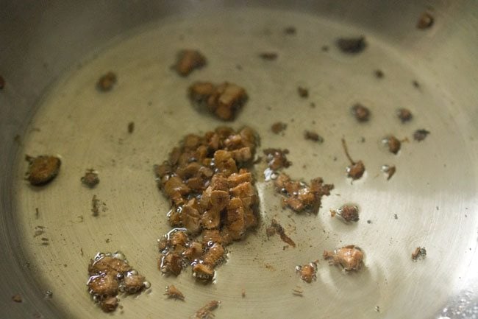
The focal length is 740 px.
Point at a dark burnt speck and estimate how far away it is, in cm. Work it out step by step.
Pixel: (351, 45)
Endpoints: (337, 45), (366, 44)
Size in the image = √((366 - 337)² + (45 - 44)²) = 29 px
Physical size ≈ 1.0 cm
Distance from the camera = focal length × physical size / size in the image = 740 × 1.0 / 29 = 25.5 cm
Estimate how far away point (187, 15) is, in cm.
25.7
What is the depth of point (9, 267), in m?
0.208
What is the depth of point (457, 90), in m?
0.242
